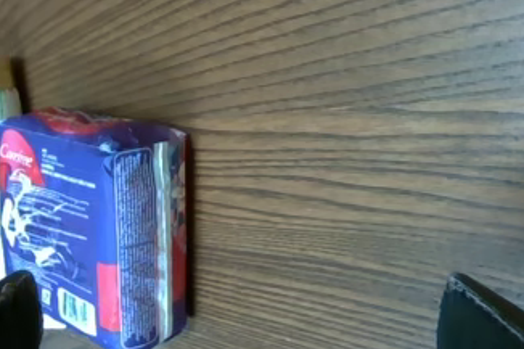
**Question:** Robot, is the packet at (x=92, y=203) under 400 millimeters from your finger tips? Return JSON.
**Answer:** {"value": true}

